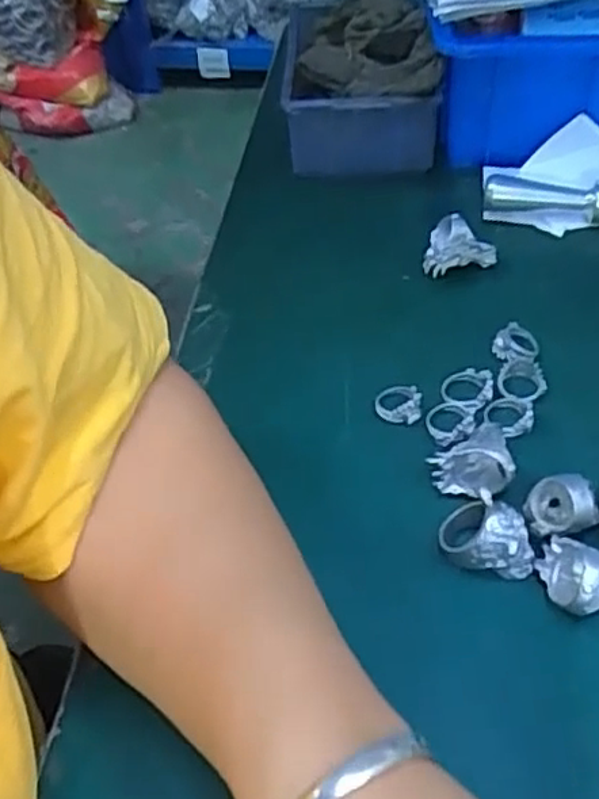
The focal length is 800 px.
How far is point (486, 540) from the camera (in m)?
0.301
